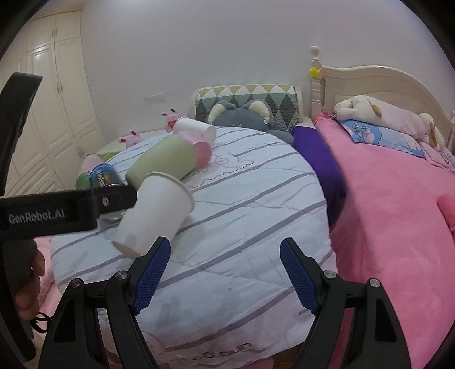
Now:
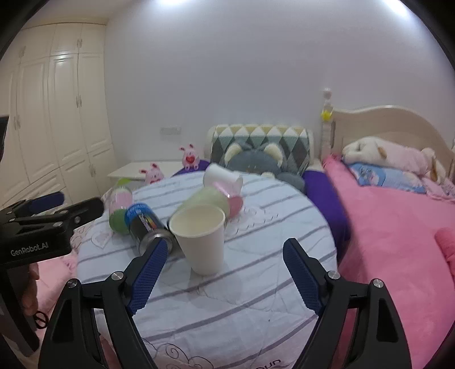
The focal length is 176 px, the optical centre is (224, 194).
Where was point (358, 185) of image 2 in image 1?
[352, 141]
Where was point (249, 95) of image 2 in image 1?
[231, 56]
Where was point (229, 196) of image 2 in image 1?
[194, 144]
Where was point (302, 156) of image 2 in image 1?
[290, 113]
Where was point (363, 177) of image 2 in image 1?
[357, 134]
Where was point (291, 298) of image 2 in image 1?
[262, 259]
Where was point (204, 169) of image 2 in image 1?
hidden
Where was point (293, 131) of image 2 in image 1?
[280, 88]
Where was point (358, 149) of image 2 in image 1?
[351, 106]
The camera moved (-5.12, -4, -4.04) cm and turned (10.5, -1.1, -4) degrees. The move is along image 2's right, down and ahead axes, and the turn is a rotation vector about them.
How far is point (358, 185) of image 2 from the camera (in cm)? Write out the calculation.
In image 1: (352, 141)
Lens distortion: too large to triangulate
Depth by eye ≈ 71.5 cm
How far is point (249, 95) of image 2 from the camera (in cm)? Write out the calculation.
In image 1: (231, 56)
Lens distortion: too large to triangulate
Depth by eye ≈ 109.8 cm
